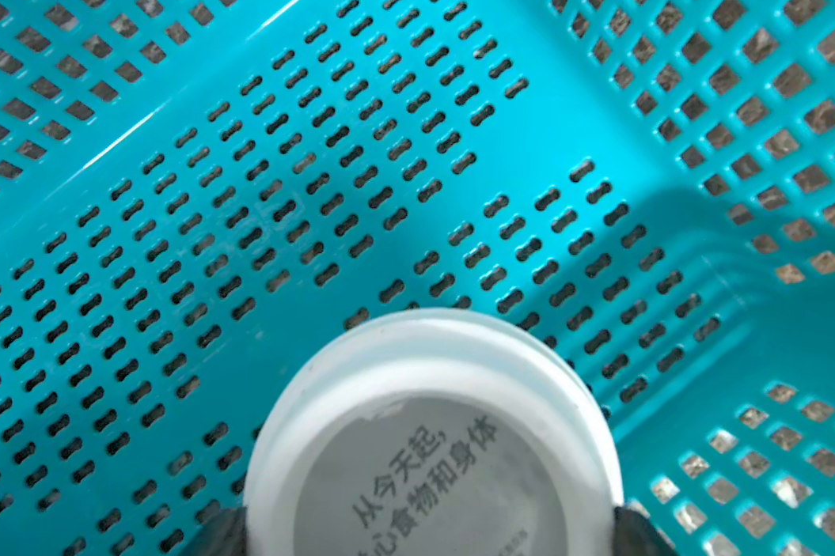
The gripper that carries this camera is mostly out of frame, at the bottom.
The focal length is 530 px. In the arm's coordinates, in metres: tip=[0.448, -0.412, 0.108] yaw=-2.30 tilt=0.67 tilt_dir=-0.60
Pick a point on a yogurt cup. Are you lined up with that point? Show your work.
Yogurt cup: at (428, 430)
Where the gripper would land, going straight down: (435, 529)
Offset right in the image ≈ -0.001 m
Offset up in the image ≈ 0.016 m
Image right, in the arm's axes = (cos(yaw), sin(yaw)) = (cos(-2.30), sin(-2.30)) = (-0.666, -0.746)
Image up, in the arm's axes = (-sin(yaw), cos(yaw)) = (0.746, -0.666)
Move = offset right * image right + offset up * image up = -0.001 * (-0.666, -0.746) + 0.016 * (0.746, -0.666) = (0.013, -0.010) m
Goal = tip + move = (0.448, -0.412) + (0.013, -0.010) = (0.461, -0.422) m
Distance to move = sqrt(0.013^2 + (-0.010)^2) = 0.016 m
Lined up (within 0.02 m)? 0.016 < 0.02, so yes
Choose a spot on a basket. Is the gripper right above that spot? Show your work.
Basket: at (757, 20)
Where the gripper would land, going straight down: (435, 529)
Offset right in the image ≈ 0.073 m
Offset up in the image ≈ 0.099 m
Image right, in the arm's axes = (cos(yaw), sin(yaw)) = (cos(-2.30), sin(-2.30)) = (-0.666, -0.746)
Image up, in the arm's axes = (-sin(yaw), cos(yaw)) = (0.746, -0.666)
Move = offset right * image right + offset up * image up = 0.073 * (-0.666, -0.746) + 0.099 * (0.746, -0.666) = (0.025, -0.120) m
Goal = tip + move = (0.448, -0.412) + (0.025, -0.120) = (0.473, -0.532) m
Distance to move = sqrt(0.025^2 + (-0.120)^2) = 0.123 m
Lined up (within 0.02 m)? 0.123 >= 0.02, so no
